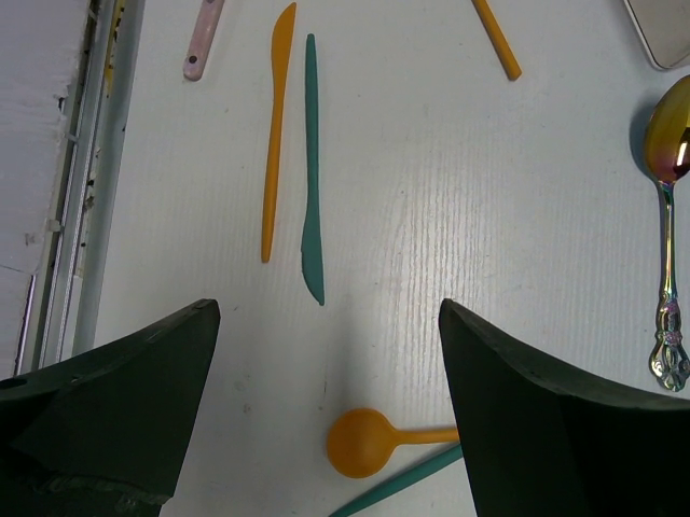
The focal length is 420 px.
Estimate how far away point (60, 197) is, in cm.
29.7
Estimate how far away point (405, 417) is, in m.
0.272
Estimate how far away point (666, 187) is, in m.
0.287
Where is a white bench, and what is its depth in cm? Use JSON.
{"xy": [431, 215], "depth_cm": 28.7}
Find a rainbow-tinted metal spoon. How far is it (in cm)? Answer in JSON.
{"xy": [671, 140], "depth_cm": 27.4}
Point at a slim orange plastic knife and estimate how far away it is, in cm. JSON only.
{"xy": [278, 129], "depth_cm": 29.3}
